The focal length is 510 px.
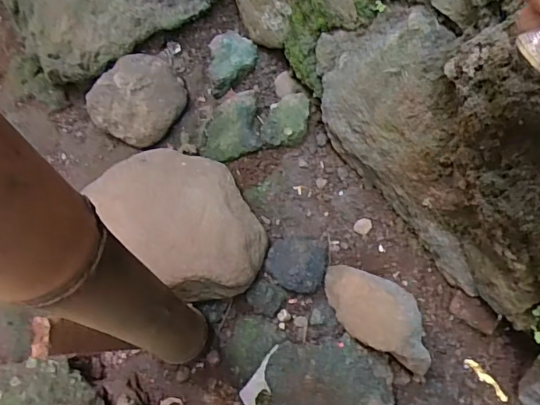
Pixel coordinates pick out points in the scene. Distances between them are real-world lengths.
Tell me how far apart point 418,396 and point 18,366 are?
0.456m

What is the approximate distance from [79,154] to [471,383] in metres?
0.627

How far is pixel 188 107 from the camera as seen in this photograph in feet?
2.509

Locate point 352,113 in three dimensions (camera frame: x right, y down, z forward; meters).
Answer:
(0.096, -0.103, 0.587)

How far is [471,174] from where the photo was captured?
0.410 meters

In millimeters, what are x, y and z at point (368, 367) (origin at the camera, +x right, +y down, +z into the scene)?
(103, 172, 530)

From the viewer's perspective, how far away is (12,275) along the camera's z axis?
0.714 feet

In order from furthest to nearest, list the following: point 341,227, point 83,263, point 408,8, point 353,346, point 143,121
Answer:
point 143,121, point 341,227, point 353,346, point 408,8, point 83,263

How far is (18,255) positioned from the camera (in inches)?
8.09

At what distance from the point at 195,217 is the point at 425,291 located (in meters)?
0.283

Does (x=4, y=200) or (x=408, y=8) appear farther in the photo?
(x=408, y=8)

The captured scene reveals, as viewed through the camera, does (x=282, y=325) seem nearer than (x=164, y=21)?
Yes

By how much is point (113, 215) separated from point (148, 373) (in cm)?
20.0

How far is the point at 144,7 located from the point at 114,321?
58.5 centimetres

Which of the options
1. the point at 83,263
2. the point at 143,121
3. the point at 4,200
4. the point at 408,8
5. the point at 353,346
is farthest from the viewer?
the point at 143,121

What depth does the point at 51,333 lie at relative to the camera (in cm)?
39.2

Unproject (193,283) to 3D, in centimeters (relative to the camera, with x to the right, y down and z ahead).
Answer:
(-8.7, 9.2, 58.1)

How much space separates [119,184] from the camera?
64.8cm

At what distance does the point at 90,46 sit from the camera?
0.774 m

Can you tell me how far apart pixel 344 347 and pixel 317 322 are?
0.196ft

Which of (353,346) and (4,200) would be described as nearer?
(4,200)

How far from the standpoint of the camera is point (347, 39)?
0.580 meters

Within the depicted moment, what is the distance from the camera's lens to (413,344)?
50.3cm
